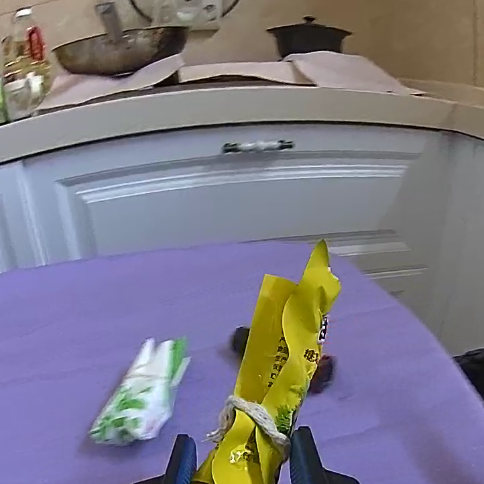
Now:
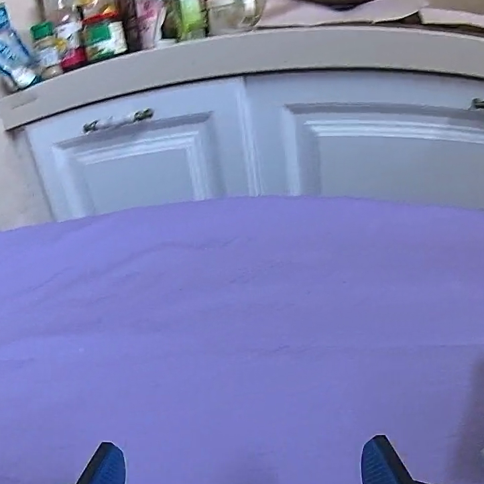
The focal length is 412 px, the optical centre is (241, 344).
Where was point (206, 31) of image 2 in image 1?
[5, 113]
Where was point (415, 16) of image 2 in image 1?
[173, 77]
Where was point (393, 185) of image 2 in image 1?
[160, 235]
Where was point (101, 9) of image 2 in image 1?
out of view
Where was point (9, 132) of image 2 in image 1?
out of view
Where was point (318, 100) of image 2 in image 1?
[85, 171]
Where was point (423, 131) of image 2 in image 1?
[180, 182]
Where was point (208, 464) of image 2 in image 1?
out of view
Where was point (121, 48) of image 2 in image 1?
out of view
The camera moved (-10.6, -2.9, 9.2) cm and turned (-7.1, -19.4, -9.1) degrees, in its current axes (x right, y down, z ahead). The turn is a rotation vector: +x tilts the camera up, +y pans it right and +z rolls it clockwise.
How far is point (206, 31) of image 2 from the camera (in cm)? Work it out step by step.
Match in image 1: (5, 113)
Lens distortion: too large to triangulate
Depth by eye ~ 61.6 cm
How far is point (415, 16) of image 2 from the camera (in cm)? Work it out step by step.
Match in image 1: (173, 77)
Lens distortion: too large to triangulate
Depth by eye ~ 43.2 cm
